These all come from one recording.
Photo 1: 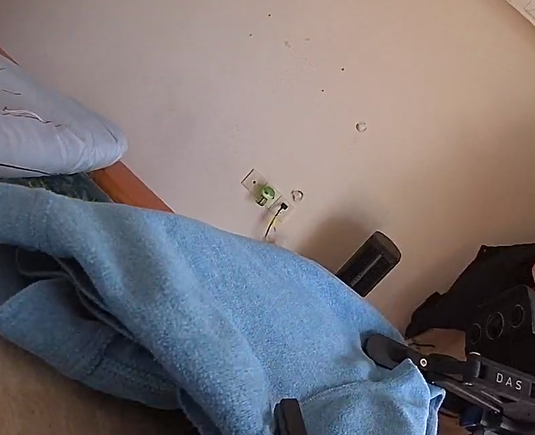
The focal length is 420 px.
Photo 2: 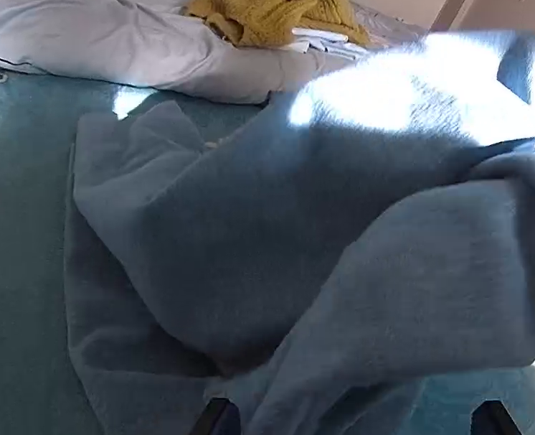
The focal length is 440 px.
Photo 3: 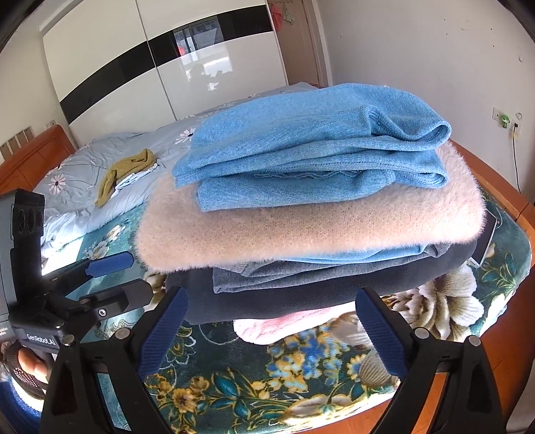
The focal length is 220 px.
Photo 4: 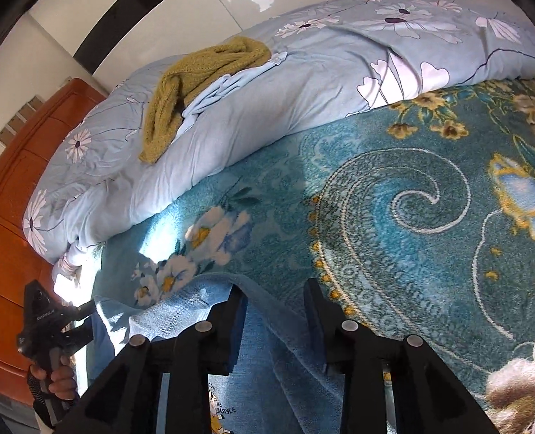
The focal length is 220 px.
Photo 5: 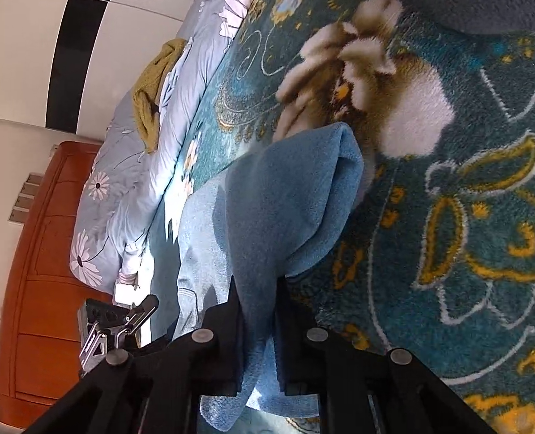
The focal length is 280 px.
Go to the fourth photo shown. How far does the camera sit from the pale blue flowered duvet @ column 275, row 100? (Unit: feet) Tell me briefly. Roughly 0.8 ft.
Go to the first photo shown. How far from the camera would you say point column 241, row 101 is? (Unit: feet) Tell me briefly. I'd say 6.0 ft.
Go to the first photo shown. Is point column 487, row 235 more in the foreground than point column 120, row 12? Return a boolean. true
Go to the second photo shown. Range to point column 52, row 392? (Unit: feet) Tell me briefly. It's about 0.6 ft away.
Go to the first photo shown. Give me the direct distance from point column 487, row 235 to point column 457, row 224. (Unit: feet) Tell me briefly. approx 0.5 ft
